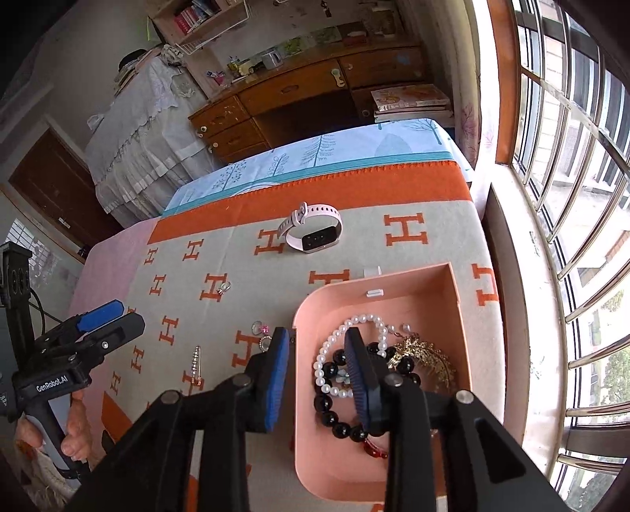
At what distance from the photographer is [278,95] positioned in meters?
0.858

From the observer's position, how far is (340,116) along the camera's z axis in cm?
102.5

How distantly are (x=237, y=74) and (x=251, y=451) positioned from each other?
5.479 ft

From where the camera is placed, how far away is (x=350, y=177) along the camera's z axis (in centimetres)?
32.5

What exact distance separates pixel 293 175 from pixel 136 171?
1.557 metres

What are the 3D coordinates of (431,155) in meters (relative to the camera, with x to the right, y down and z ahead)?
(0.169, -0.169, 0.294)

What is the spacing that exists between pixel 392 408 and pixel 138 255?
1028 millimetres

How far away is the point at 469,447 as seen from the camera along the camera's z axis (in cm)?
4.2

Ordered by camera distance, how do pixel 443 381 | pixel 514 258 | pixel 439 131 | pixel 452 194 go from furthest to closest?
pixel 514 258 → pixel 439 131 → pixel 452 194 → pixel 443 381

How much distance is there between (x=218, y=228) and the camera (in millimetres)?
387

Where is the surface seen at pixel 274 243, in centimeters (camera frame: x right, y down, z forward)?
(-5.5, -3.6, 31.5)

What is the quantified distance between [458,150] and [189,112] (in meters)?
1.408

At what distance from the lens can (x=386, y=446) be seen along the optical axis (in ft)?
0.506

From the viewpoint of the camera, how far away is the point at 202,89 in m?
1.033

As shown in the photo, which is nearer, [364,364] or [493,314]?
[364,364]

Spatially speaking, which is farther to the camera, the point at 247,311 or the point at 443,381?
the point at 247,311

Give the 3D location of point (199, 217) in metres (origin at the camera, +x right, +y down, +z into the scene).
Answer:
(-0.234, -0.108, 0.437)

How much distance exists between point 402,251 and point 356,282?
82 millimetres

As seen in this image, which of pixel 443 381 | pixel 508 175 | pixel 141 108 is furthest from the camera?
pixel 141 108

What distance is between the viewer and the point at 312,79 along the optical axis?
0.767 meters

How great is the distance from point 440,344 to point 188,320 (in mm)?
321

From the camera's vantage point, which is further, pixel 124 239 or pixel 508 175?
pixel 124 239

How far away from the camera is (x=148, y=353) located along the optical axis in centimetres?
31.6
